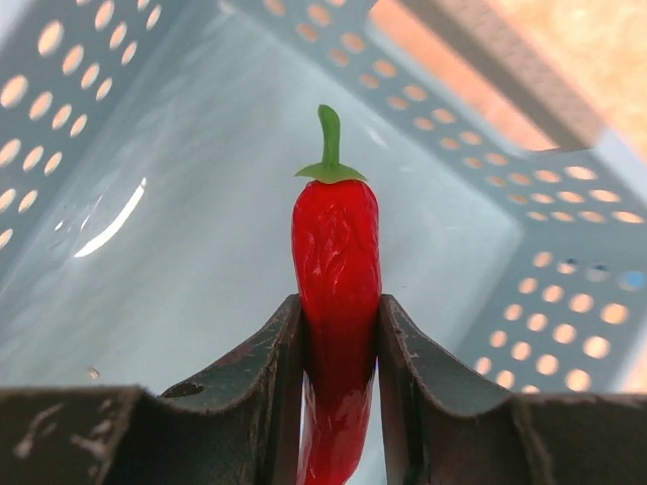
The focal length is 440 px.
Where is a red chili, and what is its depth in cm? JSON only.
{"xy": [335, 244], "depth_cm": 12.0}
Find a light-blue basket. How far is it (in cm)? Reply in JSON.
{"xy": [26, 151], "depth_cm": 12.2}
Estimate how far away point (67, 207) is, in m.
0.164
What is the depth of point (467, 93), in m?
0.156
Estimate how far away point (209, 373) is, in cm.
8.4
